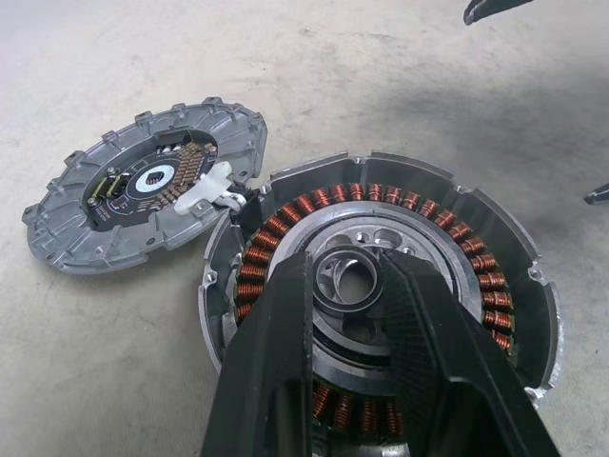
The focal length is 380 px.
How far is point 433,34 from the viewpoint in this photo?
218 mm

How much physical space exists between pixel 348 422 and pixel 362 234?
0.052 meters

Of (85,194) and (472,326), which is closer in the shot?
(472,326)

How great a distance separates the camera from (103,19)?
0.246 meters

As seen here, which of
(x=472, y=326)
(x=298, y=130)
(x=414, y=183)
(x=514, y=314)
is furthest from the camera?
(x=298, y=130)

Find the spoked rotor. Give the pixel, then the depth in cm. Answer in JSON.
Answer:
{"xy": [148, 186], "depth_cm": 13.5}

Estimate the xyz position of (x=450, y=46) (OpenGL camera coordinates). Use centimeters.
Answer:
(8.2, 10.3, -20.9)

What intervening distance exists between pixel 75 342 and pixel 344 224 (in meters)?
0.090

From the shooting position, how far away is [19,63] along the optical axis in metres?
0.217

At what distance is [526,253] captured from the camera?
3.94 inches

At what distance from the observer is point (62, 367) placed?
0.110 metres

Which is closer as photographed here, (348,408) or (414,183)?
(348,408)

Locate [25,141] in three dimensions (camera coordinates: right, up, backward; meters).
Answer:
(-0.131, 0.042, -0.174)

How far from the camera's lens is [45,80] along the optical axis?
0.205 meters

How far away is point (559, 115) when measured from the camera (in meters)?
0.170

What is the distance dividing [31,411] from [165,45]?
20.2 cm

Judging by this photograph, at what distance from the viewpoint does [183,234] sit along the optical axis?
0.361 feet

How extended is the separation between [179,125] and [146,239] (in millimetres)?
61
